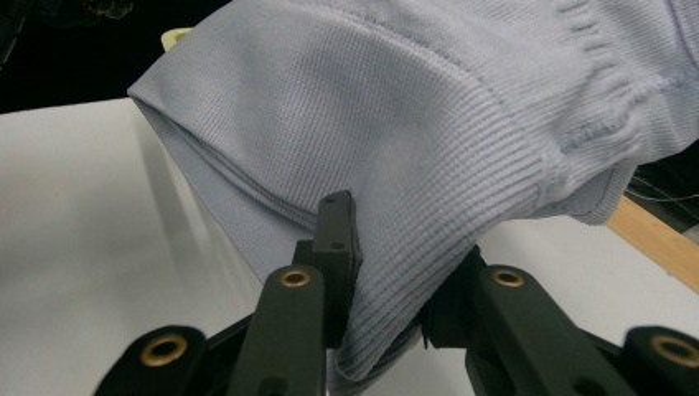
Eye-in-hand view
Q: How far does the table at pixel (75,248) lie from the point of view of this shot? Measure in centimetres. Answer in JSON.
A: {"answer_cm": 23.8}
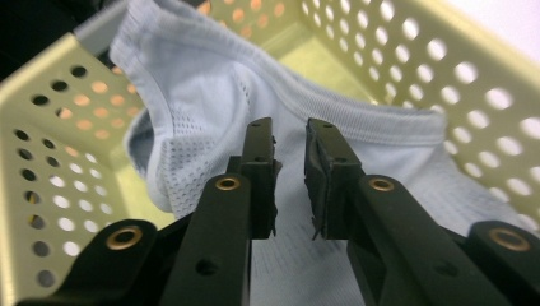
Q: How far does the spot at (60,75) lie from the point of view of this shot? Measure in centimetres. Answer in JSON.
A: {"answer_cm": 16.7}
